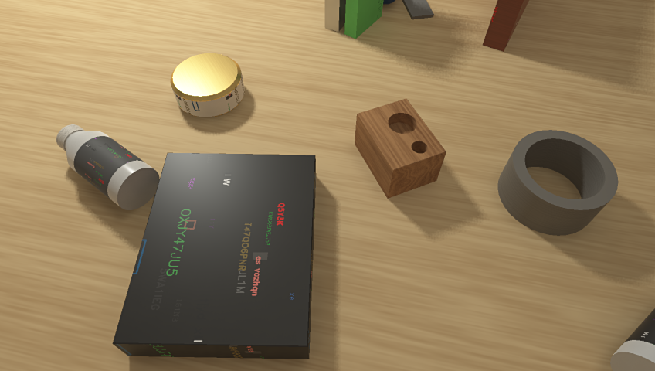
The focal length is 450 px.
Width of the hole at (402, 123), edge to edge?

Approx. 3.0 centimeters

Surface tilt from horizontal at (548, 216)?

Approx. 90 deg

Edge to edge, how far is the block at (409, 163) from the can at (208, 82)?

Approx. 15.3 centimeters

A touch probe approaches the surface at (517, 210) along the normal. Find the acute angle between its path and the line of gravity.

Approx. 90 deg

